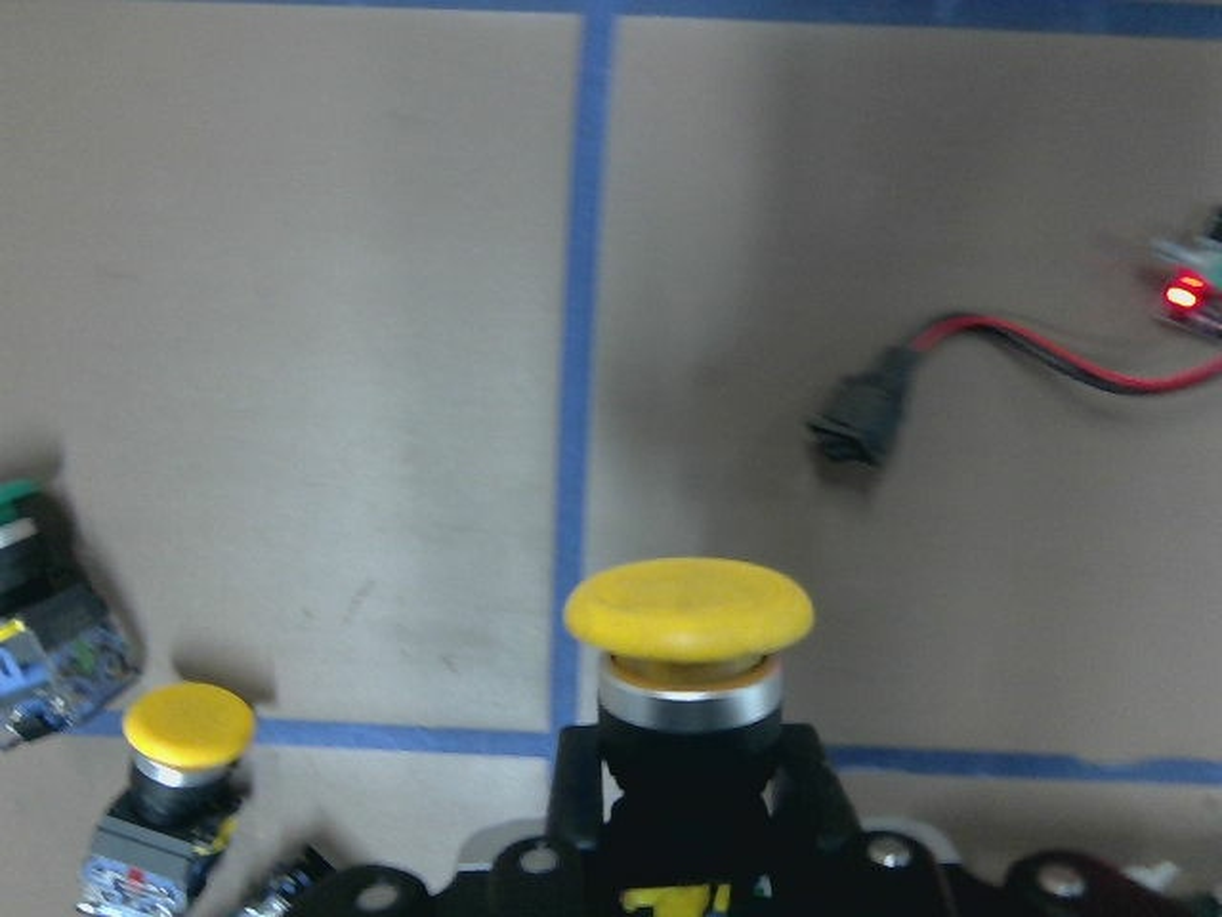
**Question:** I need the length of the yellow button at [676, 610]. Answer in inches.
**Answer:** 1.6 inches.

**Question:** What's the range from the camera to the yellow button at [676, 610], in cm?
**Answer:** 13.8 centimetres.

